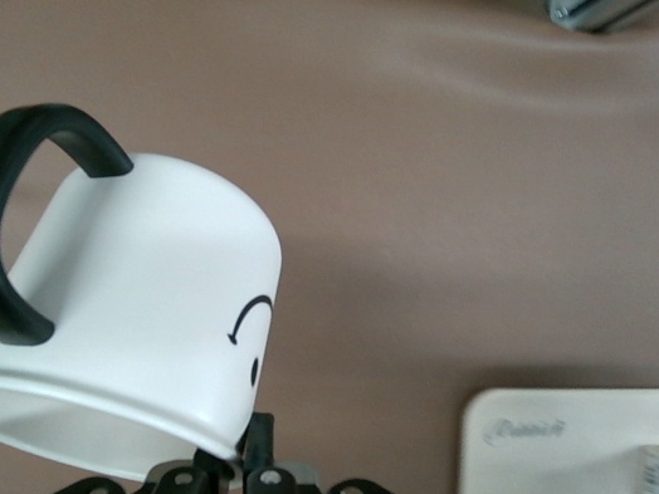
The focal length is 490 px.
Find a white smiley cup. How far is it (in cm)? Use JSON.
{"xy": [110, 362], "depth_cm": 11.9}
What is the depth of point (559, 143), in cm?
50.2
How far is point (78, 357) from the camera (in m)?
0.118
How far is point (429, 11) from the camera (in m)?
0.480
